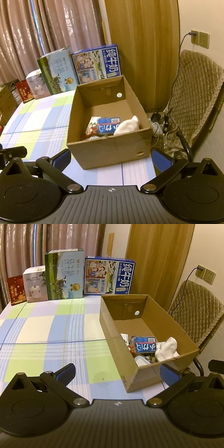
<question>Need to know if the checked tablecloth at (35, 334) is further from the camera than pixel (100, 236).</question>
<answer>No.</answer>
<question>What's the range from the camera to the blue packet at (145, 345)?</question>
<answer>15.8 inches from the camera.</answer>
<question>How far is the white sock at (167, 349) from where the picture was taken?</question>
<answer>Estimated at 14.4 inches.</answer>
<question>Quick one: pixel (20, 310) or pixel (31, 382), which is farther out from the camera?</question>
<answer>That would be pixel (20, 310).</answer>
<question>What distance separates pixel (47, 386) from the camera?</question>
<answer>2.9 inches, roughly.</answer>
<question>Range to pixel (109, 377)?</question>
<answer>Pixel (109, 377) sits about 14.2 inches away.</answer>
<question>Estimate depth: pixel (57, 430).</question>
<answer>Looks like 1.5 inches.</answer>
